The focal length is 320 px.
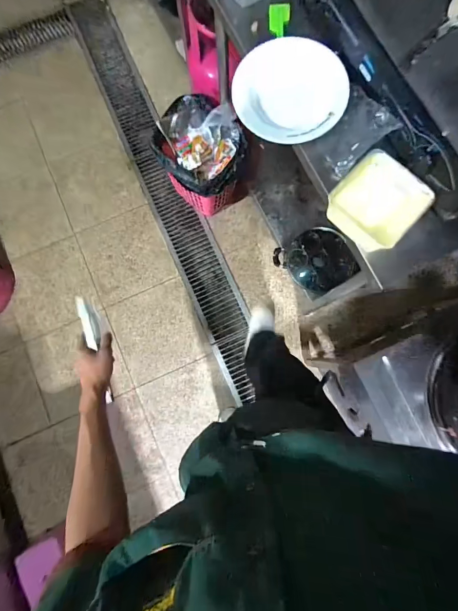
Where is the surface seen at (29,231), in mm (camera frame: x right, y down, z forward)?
(-951, -353, 1534)

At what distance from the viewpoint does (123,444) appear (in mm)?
1405

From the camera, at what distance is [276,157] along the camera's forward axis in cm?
137.9

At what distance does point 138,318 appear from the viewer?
4.967 ft

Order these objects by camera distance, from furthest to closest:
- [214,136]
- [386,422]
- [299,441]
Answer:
[214,136] > [386,422] > [299,441]

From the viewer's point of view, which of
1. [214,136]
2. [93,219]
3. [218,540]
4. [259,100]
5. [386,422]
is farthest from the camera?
[93,219]

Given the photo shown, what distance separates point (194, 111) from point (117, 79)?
2.629 feet

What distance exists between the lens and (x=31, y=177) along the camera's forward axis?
1.627 meters

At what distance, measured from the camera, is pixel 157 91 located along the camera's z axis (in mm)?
1742

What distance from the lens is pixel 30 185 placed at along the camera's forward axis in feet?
5.256

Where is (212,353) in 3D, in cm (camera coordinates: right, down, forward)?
(-7.6, 22.6, 149.6)

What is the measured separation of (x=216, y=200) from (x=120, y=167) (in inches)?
21.62

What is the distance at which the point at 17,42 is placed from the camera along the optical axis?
1.760 metres

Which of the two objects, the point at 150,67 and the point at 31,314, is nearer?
the point at 31,314

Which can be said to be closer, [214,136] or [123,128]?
[214,136]

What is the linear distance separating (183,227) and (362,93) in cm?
107.1

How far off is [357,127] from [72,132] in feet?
5.210

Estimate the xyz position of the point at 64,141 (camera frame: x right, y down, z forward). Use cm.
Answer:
(-86.7, -86.5, 168.8)

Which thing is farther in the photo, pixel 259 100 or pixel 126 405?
pixel 126 405

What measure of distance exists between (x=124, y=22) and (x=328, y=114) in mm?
1799

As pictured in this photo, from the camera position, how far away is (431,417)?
84.1 centimetres

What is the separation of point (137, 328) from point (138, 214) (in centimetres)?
56.5

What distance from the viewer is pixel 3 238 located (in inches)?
60.54
